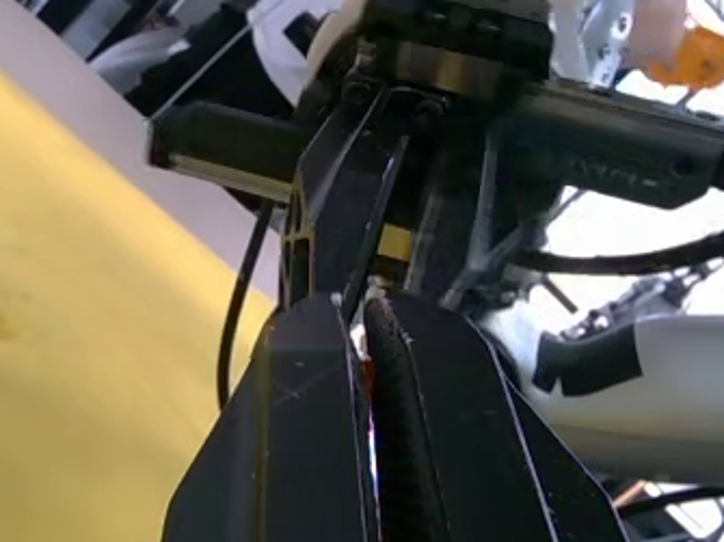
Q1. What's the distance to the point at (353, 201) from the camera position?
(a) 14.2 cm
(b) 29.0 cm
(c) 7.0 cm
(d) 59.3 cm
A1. a

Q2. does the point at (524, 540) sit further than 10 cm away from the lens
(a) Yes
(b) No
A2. b

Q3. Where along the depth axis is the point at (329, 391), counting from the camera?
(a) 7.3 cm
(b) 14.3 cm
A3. a

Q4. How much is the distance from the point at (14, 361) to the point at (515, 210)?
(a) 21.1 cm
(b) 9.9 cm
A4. a

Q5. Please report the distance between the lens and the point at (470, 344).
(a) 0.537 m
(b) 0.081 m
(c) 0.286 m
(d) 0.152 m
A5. b

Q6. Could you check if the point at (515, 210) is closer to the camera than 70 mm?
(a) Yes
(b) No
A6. b

